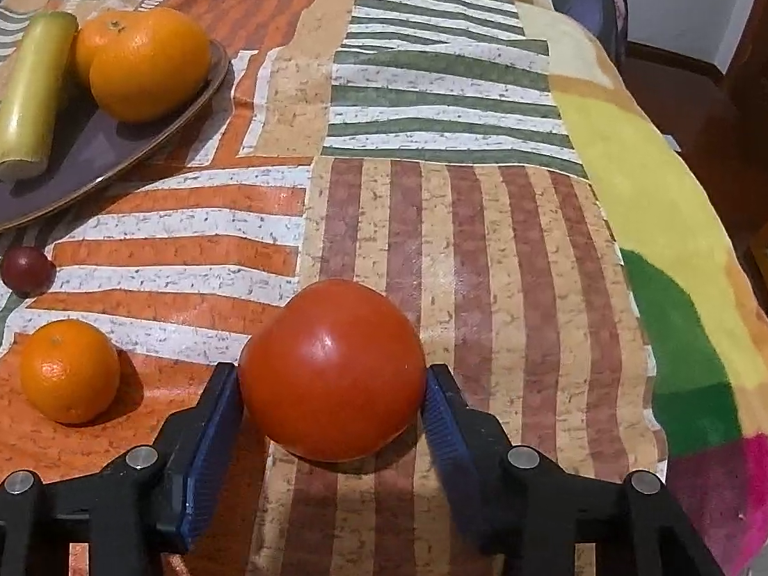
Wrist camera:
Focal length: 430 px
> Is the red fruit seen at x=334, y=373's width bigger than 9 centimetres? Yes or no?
No.
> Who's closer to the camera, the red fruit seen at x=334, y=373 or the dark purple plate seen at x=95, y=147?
The red fruit.
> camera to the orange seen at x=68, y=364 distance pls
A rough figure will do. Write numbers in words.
Eleven centimetres.
